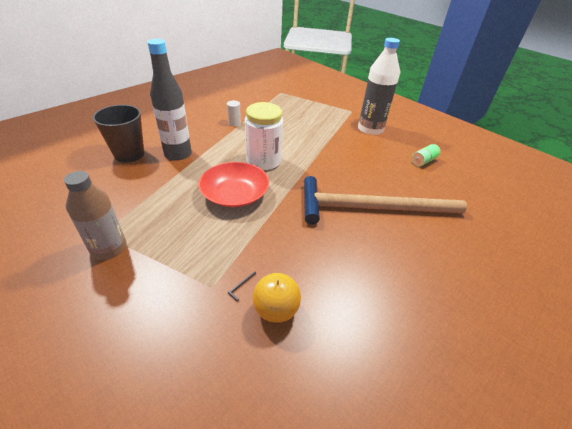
Input: Along the optical axis, what's the offset from the spot at (402, 282) to the jar at (264, 135)? Roughly is fine. Spell it out.
Output: Thirteen centimetres.
Input: Quick check: how far is the cylinder at (234, 113) from the hammer at (371, 202)? Roughly is fine. Spell it out.
Output: Forty-one centimetres.
Input: Which sits in front relative to the camera, the cylinder at (234, 113) or the hammer at (371, 202)?
Output: The hammer.
Input: From this vantage point, how far off is the spot at (117, 99)? Roughly is fine. Spell it out.
Output: Ninety-three centimetres.
Input: Which is the more distant of the bottle at (168, 105) and the spot at (195, 274)?
Output: The bottle at (168, 105).
Input: Quick one: depth of the spot at (552, 261)? Roughly is fine. Spell it out.
Output: Fifty-eight centimetres.
Input: How far does the camera sit from the spot at (369, 112)? Roughly is fine. Spell it out.
Output: Eighty-three centimetres.
Input: Checking: how far is the spot at (169, 92) from my camera right now? Roughly is fine. Spell it out.
Output: Sixty-four centimetres.
